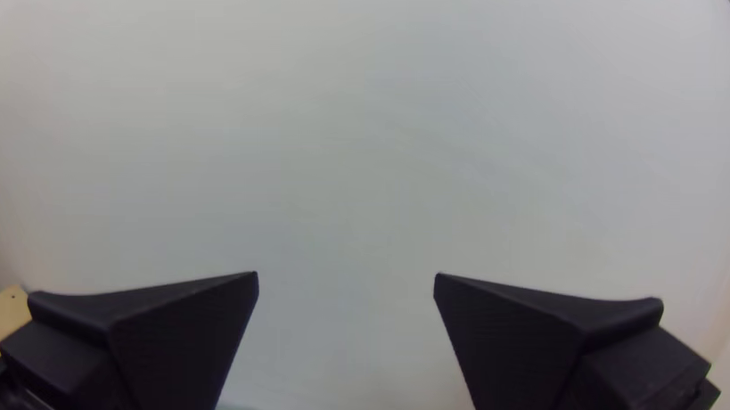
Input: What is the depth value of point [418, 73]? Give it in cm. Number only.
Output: 22.5
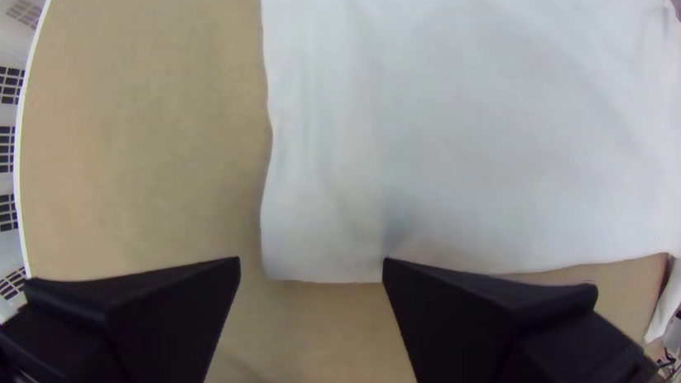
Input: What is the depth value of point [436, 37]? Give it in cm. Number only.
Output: 12.8
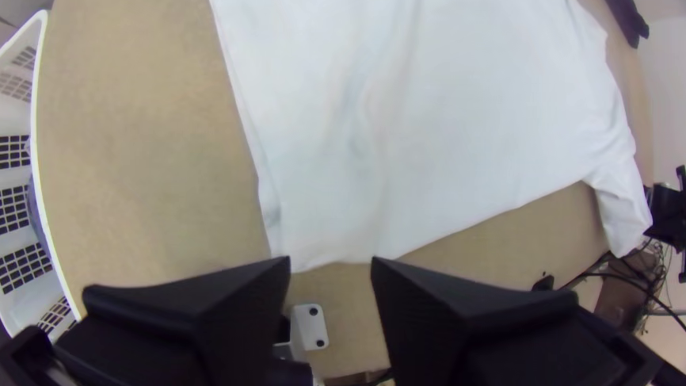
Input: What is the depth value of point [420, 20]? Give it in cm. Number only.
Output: 21.4
